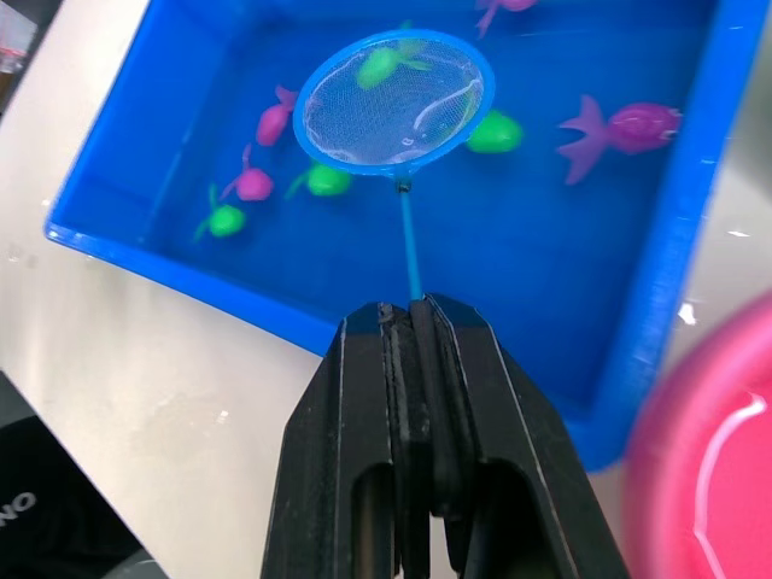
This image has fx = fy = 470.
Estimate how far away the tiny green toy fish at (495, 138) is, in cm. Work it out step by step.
Real size ≈ 1.6 cm
Edges: (486, 152), (510, 119)
Size in pixels = √((510 − 486)² + (152 − 119)²) = 41 px
Depth = focal length × real size / size in pixels = 470 × 1.6 / 41 = 18.3 cm
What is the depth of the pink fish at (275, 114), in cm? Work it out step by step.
Real size ≈ 3.6 cm
Edges: (263, 144), (286, 90)
Size in pixels = √((286 − 263)² + (144 − 90)²) = 59 px
Depth = focal length × real size / size in pixels = 470 × 3.6 / 59 = 28.7 cm
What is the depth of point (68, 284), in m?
0.38
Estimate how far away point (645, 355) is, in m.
0.11
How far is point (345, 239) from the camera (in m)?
0.23
